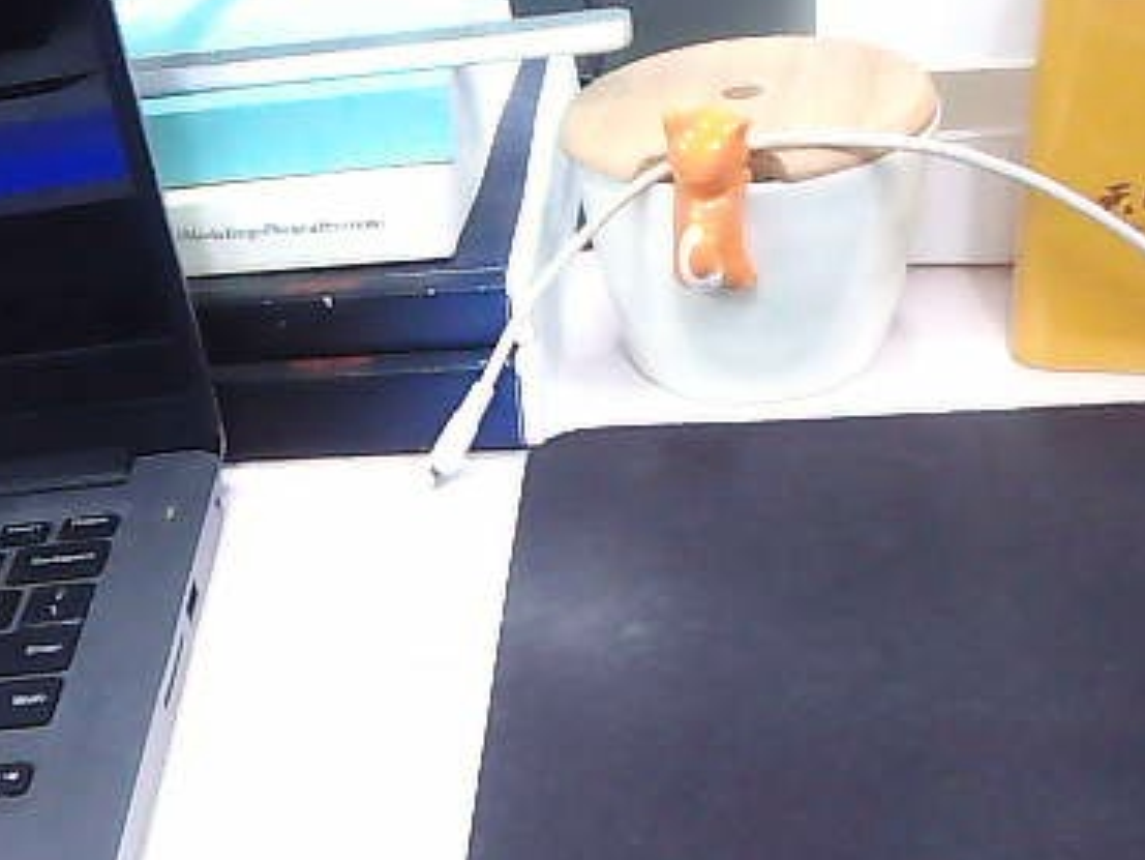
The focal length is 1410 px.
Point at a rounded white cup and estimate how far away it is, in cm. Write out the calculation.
Position in the image: (792, 333)
Edge pixels: (614, 306), (903, 267)
Span in pixels = sqrt((903 - 614)^2 + (306 - 267)^2) = 292 px
Actual span ≈ 8.0 cm
Depth = focal length * actual span / span in pixels = 1410 * 8.0 / 292 = 38.6 cm
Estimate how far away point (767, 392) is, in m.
0.405
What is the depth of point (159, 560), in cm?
36.3
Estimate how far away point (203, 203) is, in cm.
41.9
